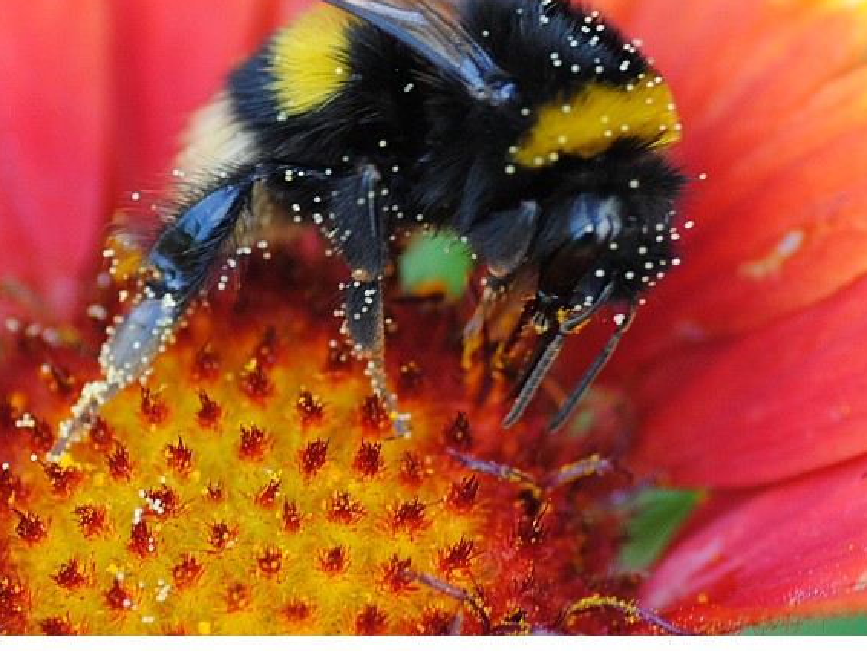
From the camera, how far is the flower at (754, 374)? I need it in cm. Reply in plain English.
I'd say 8.5 cm.
